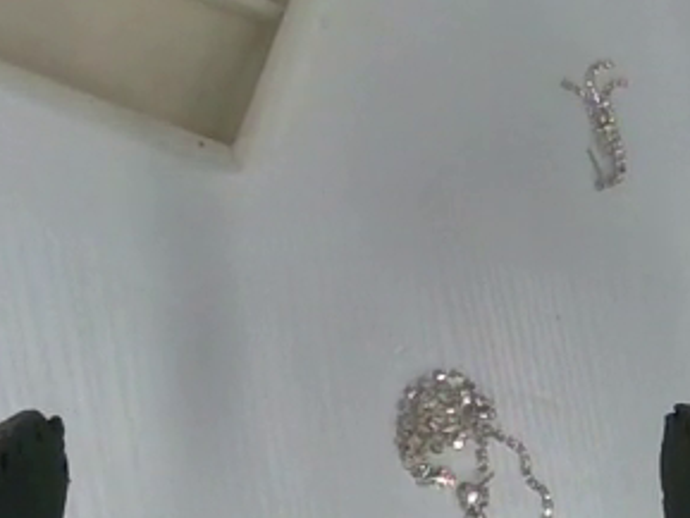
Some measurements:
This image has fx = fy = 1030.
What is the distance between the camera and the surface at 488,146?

334 millimetres

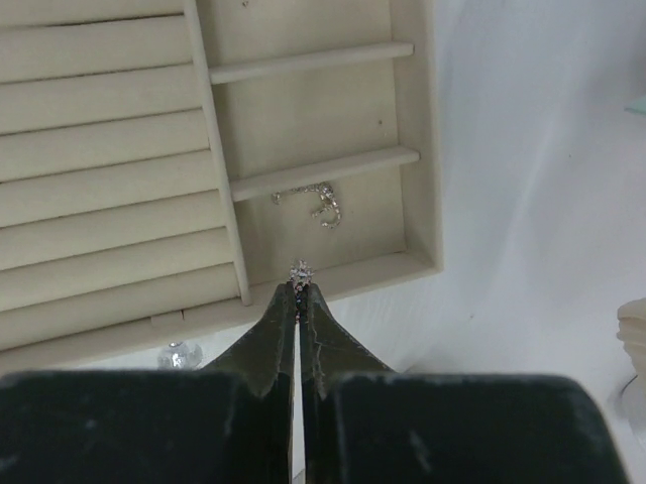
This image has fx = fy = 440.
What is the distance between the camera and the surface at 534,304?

248 millimetres

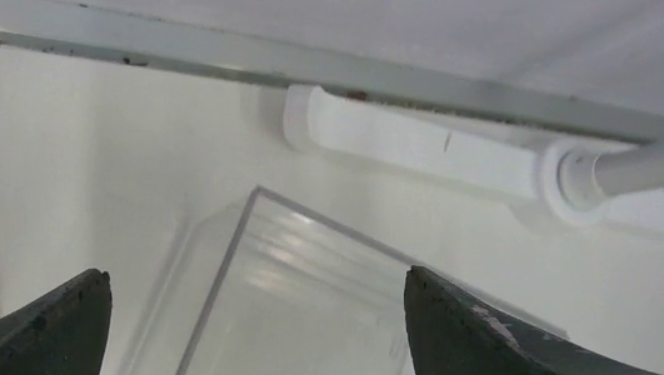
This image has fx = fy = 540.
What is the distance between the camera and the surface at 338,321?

283 millimetres

